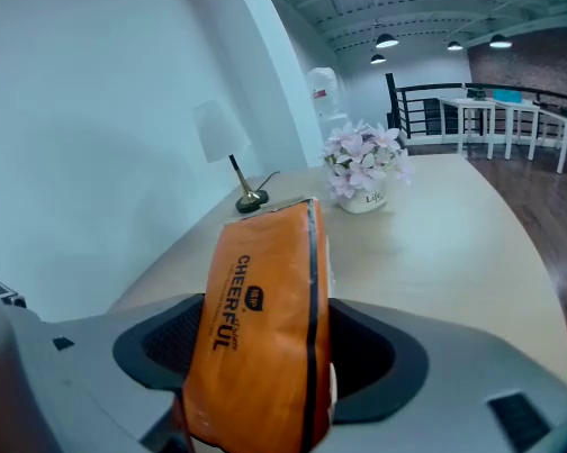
(1) camera to the orange tissue pack seen at x=262, y=323 distance pls
Measure in metres. A rough figure will do.
Solution: 0.09 m.
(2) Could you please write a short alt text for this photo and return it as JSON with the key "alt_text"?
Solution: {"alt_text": "A gripper holding an orange packet above a pale table with a lamp and a pot of flowers"}
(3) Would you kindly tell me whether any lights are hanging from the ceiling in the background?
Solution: Yes, there are several lights hanging from the ceiling.
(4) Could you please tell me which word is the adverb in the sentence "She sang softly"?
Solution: Softly
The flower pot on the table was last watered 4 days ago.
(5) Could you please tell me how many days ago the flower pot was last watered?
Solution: The flower pot was last watered 4 days ago.
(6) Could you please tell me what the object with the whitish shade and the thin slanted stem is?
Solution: It is a table lamp.
(7) What's the depth to point x=260, y=88 (metres)? A rough figure will do.
Solution: 0.84 m.
(8) Tell me the distance between point x=312, y=154 and the orange tissue pack seen at x=262, y=323. Measure in metres. A rough figure will do.
Solution: 1.23 m.
